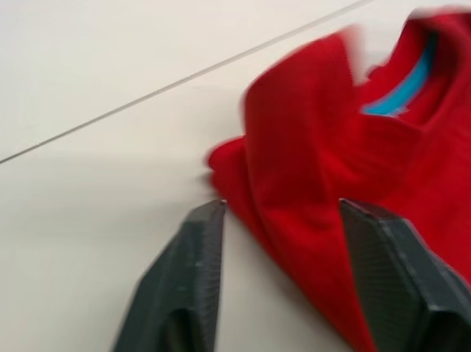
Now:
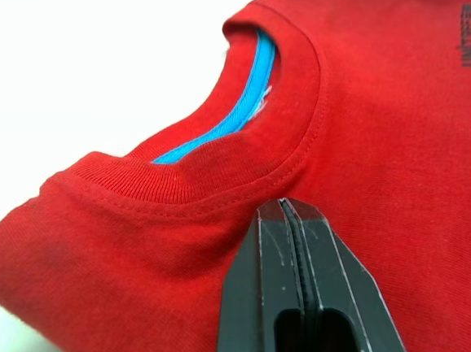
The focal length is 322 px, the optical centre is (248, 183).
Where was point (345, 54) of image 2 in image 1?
out of view
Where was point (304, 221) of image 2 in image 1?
on the gripper
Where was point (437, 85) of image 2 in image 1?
out of view
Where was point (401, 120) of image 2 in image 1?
out of view
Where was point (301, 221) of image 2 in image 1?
on the gripper
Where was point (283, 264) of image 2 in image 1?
moved
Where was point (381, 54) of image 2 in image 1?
out of view
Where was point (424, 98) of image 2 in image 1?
out of view
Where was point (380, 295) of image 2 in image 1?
on the gripper
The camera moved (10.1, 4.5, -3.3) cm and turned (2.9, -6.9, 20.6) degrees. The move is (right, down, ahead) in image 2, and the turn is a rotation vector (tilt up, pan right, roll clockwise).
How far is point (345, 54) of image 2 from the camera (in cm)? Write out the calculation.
Match in image 1: out of view, so can't triangulate
Depth ≈ 14.0 cm
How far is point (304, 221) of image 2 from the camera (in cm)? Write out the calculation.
Match in image 1: it moves with the camera, so can't triangulate
Depth ≈ 7.3 cm
